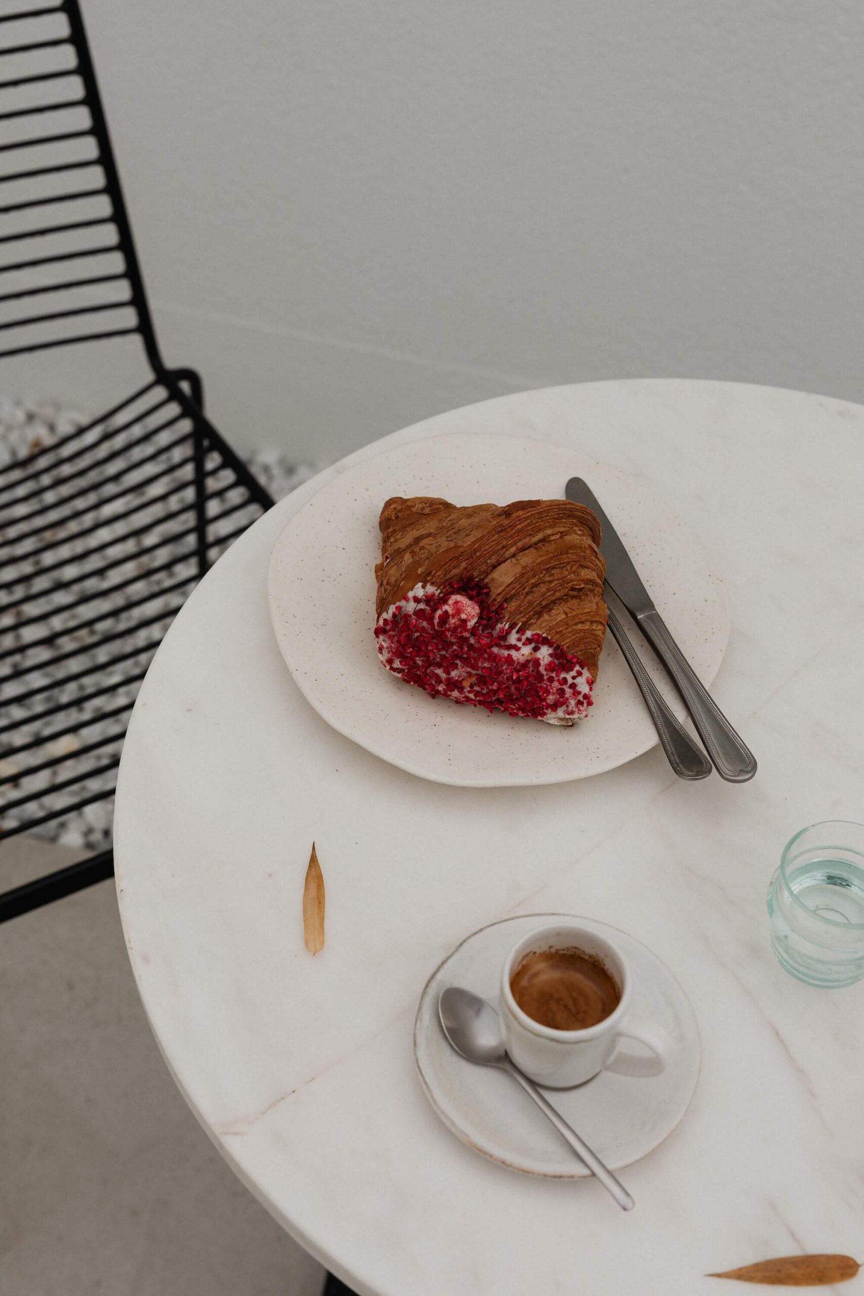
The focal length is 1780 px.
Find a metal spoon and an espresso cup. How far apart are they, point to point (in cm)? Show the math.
Metal spoon: at (490, 1050), depth ~ 83.2 cm
Espresso cup: at (584, 1042), depth ~ 79.1 cm
Offset across the image ~ 4.3 cm
Depth offset = 83.2 - 79.1 = 4.1 cm
Total distance = sqrt(offset across the image**2 + depth offset**2) = sqrt(4.3**2 + 4.1**2) = 5.9 cm
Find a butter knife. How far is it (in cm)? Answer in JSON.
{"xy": [667, 648], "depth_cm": 99.8}
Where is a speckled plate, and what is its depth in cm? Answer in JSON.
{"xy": [445, 725], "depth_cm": 96.4}
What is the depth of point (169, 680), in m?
1.007
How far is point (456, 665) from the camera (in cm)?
96.1
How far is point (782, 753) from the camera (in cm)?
98.2
